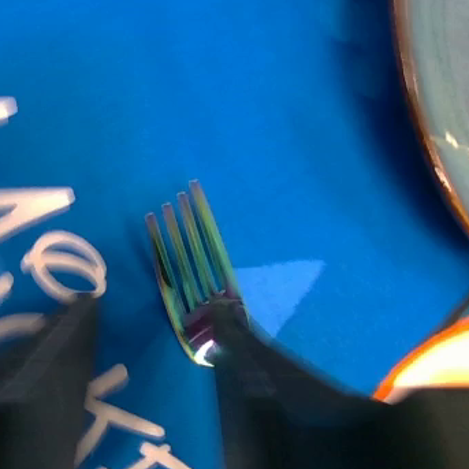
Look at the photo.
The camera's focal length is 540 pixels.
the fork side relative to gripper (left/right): Right.
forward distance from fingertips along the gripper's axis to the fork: 0.8 centimeters.
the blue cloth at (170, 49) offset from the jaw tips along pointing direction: 5.4 centimeters.
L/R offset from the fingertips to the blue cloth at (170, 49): Right: 0.5 centimeters.
